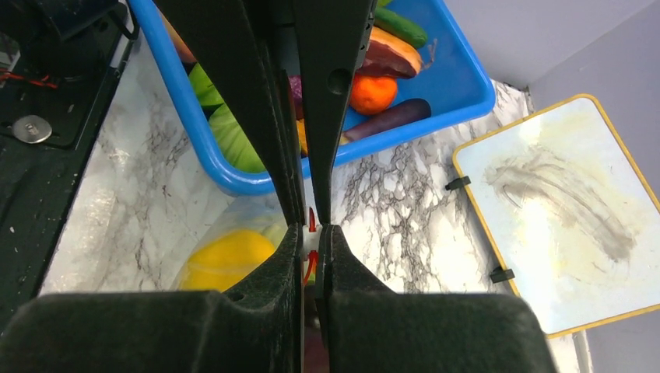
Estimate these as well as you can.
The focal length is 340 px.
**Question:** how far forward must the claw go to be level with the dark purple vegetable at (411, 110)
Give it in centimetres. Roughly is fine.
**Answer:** 32

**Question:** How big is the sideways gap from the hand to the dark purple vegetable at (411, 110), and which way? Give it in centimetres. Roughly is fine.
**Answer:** 13 right

